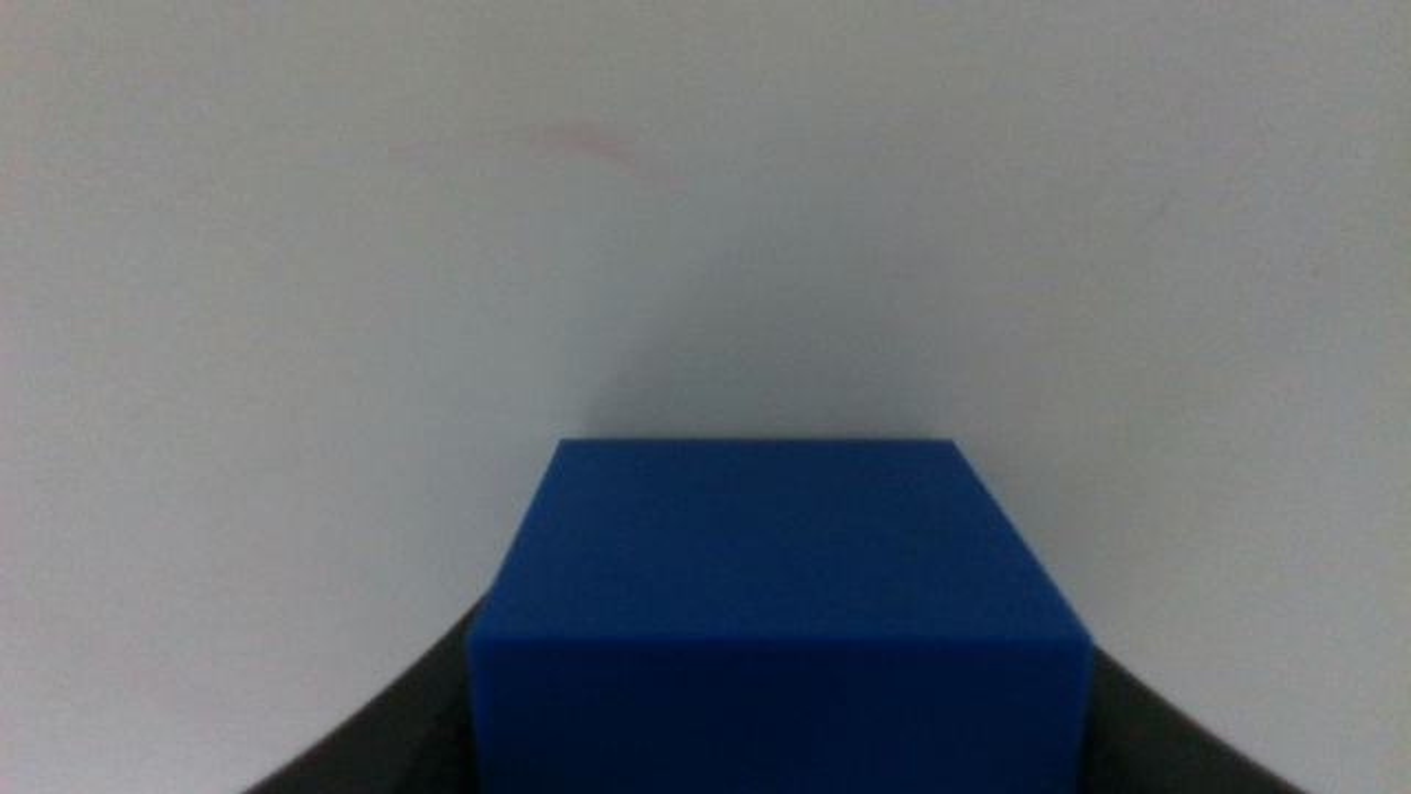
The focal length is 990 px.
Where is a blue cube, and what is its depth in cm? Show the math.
Location: (783, 607)
Endpoints: (477, 617), (1076, 617)
Size in pixels = 1076 - 477 = 599 px
Actual size: about 5.2 cm
Distance from the camera = focal length * actual size / size in pixels = 990 * 5.2 / 599 = 8.6 cm
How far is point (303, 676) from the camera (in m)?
0.138
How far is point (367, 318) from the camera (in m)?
0.123
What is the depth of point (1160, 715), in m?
0.088
